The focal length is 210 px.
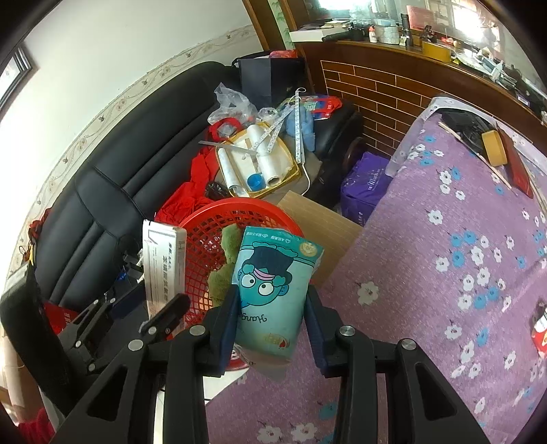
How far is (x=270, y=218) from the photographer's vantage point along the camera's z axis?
0.822 feet

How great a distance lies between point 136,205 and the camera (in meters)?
0.814

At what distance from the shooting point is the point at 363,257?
0.217 meters

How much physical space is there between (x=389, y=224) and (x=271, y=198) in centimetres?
46.8

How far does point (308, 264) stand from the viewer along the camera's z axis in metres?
0.114

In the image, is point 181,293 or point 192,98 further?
point 192,98

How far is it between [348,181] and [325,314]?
878 mm

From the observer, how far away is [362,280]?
203 millimetres

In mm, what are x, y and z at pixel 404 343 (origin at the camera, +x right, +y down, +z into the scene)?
(55, 44, 64)

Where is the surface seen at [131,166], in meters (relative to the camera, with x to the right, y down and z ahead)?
(-0.625, -0.311, 0.756)

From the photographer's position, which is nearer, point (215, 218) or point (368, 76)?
point (215, 218)

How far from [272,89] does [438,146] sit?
2.578 feet

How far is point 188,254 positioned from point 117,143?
831 millimetres

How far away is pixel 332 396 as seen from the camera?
6.05 inches

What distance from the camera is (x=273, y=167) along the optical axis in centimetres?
65.8

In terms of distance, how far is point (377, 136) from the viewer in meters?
0.810

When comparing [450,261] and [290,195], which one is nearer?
[450,261]
